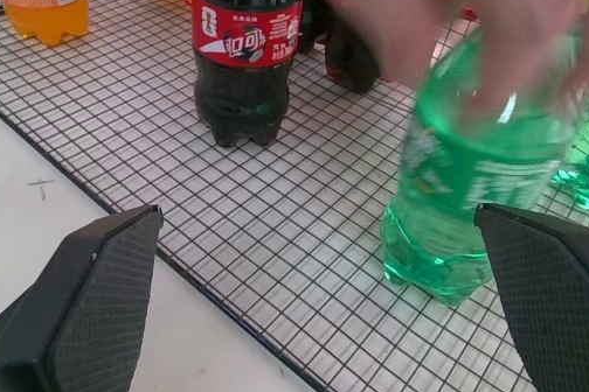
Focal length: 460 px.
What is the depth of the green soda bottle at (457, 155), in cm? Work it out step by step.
Real size ≈ 5.4 cm
Opposite edges: (406, 140), (547, 182)
Apparent size = sqrt((547 - 406)^2 + (182 - 140)^2) = 147 px
Distance = focal length * real size / apparent size = 460 * 5.4 / 147 = 16.9 cm
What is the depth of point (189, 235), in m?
0.254
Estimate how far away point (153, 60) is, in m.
0.378
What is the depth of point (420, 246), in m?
0.215
